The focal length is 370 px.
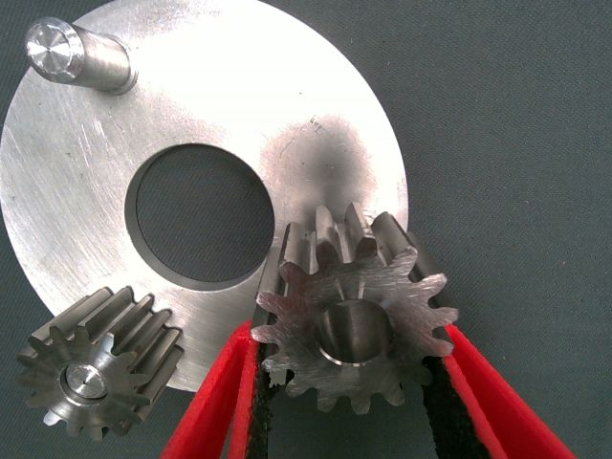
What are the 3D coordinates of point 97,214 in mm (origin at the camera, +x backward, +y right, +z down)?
(-124, -71, -7)

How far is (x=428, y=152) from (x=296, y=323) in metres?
0.077

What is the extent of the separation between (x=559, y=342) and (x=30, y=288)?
20.3 centimetres

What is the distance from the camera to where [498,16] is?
0.110 meters

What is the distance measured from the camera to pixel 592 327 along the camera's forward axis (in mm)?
138

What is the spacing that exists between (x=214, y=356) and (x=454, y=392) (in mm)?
95

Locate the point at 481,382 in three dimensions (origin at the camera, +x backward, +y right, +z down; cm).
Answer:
(-7.1, 3.4, 2.9)

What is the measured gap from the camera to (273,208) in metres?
0.122

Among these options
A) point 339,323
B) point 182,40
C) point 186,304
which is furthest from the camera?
point 186,304

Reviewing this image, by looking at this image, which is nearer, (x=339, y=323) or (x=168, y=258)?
(x=339, y=323)

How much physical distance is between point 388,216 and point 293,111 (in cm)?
4.5

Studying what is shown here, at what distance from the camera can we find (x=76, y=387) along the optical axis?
0.359 ft

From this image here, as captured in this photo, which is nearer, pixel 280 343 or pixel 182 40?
pixel 280 343

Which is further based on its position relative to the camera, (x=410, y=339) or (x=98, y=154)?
(x=98, y=154)

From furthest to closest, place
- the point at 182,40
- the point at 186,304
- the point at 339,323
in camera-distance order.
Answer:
the point at 186,304
the point at 182,40
the point at 339,323

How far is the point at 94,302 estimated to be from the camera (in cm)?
11.9

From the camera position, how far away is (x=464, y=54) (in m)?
0.113

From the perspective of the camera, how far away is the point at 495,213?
0.414 feet

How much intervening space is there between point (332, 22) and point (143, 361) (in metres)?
0.120

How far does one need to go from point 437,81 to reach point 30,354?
0.481 feet

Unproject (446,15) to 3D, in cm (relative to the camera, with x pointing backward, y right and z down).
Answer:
(-11.0, 4.2, -6.6)

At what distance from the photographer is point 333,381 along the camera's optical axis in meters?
0.077

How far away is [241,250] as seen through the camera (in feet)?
0.430
